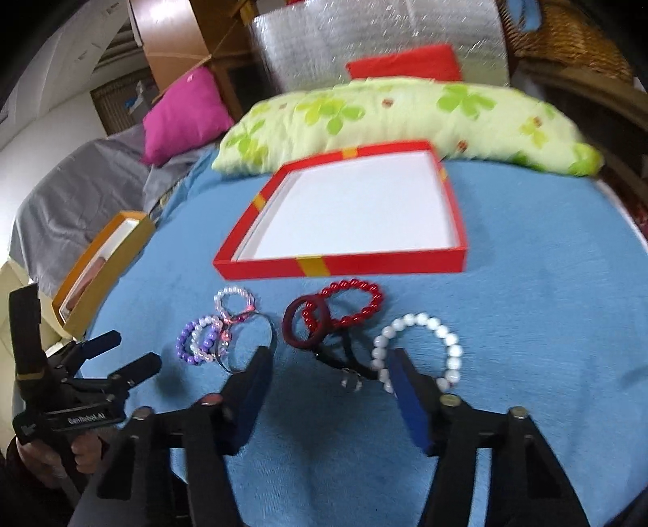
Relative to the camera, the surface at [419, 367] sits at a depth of 16.0 cm.
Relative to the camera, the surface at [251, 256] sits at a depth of 29.5 cm.
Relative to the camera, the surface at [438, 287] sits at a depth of 19.8 cm.
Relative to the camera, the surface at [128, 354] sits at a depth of 25.6 cm.
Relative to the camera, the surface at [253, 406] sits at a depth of 8.7 cm.
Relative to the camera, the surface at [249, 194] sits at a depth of 44.9 cm.
